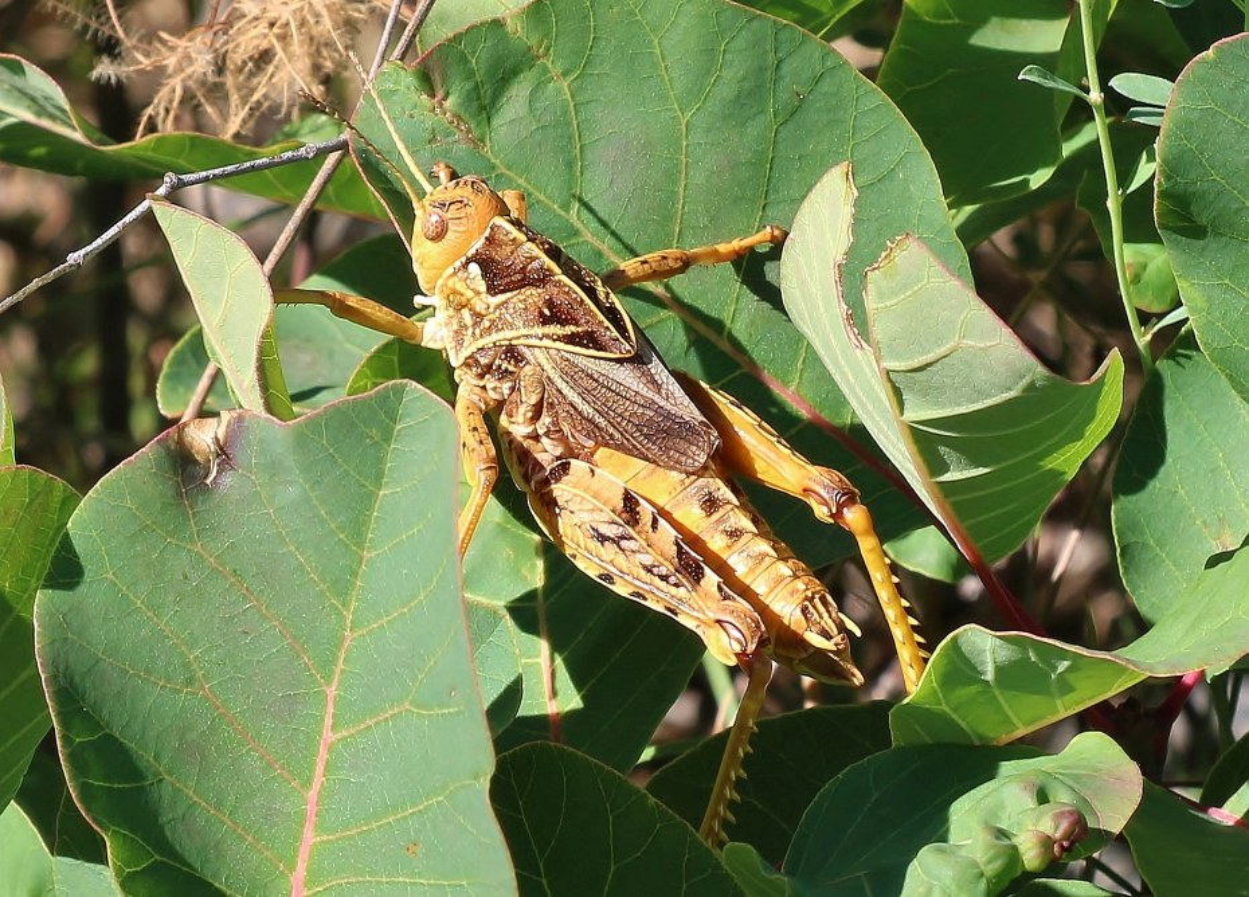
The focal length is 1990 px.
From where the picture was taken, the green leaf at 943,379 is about 0.158 m away.
